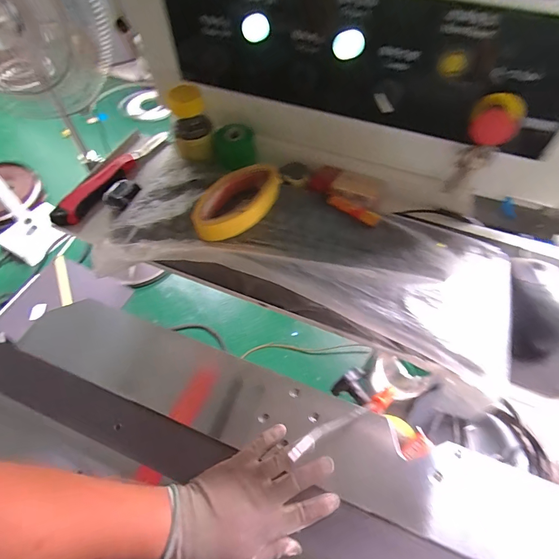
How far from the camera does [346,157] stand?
1.613 ft

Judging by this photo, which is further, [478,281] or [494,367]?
[478,281]

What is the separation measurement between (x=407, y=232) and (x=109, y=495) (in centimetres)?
42.7

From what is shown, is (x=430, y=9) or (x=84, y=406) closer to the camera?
(x=430, y=9)

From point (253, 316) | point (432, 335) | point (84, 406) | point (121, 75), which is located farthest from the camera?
point (121, 75)

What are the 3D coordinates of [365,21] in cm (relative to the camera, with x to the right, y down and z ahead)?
(9.2, -27.5, 37.0)

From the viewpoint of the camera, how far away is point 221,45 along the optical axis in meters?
0.47

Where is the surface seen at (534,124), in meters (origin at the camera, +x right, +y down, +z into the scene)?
(0.424, -0.257, 0.578)

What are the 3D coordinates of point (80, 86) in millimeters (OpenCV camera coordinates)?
(-534, -517, 931)

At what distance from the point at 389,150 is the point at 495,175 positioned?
132 millimetres

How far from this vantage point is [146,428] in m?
0.45

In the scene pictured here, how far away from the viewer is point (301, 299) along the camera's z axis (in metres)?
0.37

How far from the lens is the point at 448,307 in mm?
338

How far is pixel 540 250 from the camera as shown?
42.5 centimetres

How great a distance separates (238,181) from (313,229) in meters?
0.11

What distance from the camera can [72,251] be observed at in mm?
1486

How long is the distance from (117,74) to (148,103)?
347 millimetres

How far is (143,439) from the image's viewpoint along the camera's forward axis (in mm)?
445

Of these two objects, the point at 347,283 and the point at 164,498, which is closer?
the point at 347,283

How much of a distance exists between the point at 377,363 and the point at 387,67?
0.62 m

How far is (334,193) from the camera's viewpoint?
0.44 m

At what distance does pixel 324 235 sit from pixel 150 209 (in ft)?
0.72

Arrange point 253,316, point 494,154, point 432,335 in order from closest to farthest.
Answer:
point 432,335 < point 494,154 < point 253,316
